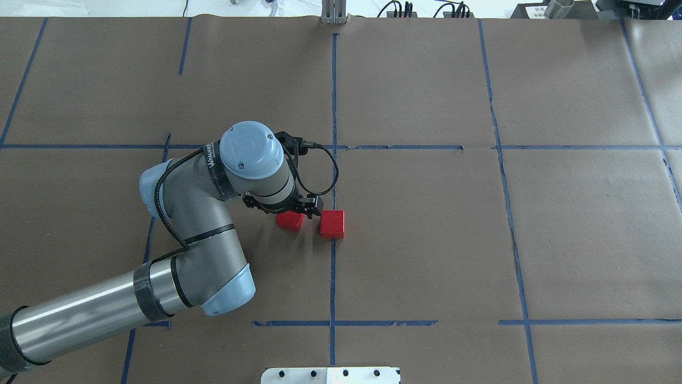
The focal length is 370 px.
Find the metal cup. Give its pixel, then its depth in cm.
(556, 9), 107.5 cm
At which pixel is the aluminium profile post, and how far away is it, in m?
(333, 12), 0.992 m
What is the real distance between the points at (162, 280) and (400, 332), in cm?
47.3
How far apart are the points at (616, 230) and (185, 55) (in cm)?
112.9
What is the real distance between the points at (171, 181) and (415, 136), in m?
0.593
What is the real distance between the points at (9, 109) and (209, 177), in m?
0.808
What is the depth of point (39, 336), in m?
0.454
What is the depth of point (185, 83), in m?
0.961
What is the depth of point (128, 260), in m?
0.795
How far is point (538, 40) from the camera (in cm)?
102.3
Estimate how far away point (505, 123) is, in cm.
92.7
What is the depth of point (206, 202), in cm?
50.0
